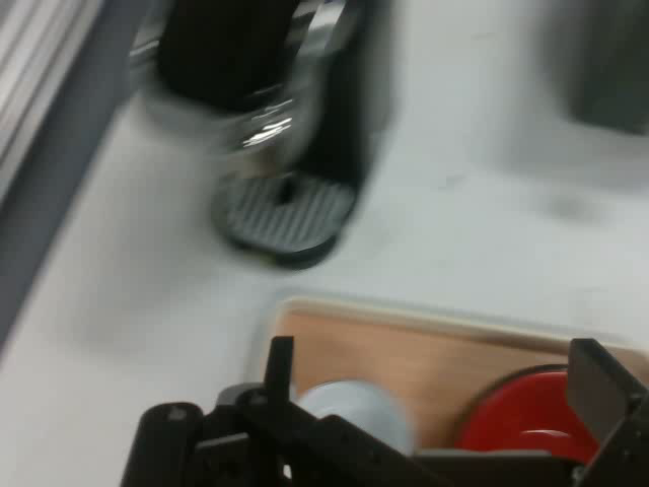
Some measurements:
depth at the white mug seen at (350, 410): 45.4 cm
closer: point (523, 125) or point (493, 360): Point (493, 360)
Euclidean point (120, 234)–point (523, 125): 37.0 cm
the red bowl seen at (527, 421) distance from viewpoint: 45.0 cm
